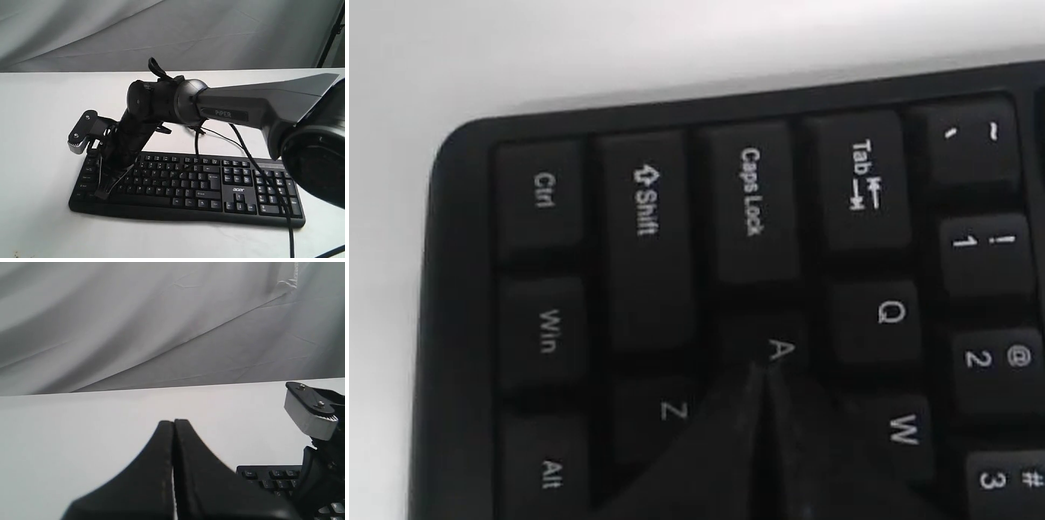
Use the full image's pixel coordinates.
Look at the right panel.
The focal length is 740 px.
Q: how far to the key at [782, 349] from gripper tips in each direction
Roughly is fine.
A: Right: 3 millimeters, up: 13 millimeters, forward: 12 millimeters.
